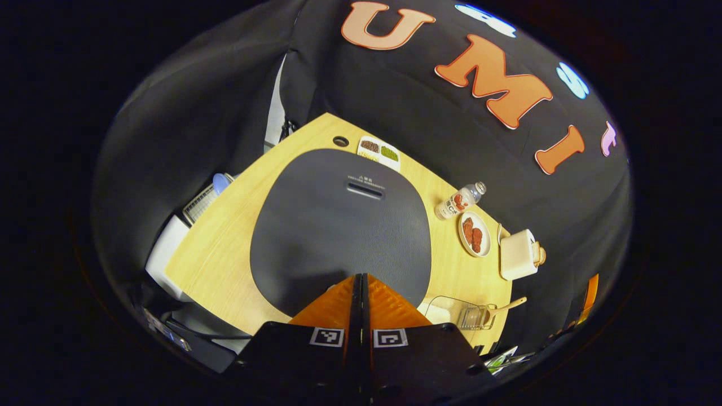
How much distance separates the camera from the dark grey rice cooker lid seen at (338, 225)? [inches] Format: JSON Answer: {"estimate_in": 7.7}
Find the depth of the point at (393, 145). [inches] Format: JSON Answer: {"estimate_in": 29.0}
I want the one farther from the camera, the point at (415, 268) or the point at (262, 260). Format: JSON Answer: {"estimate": "point at (415, 268)"}
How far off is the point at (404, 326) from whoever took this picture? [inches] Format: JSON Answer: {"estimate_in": 2.8}
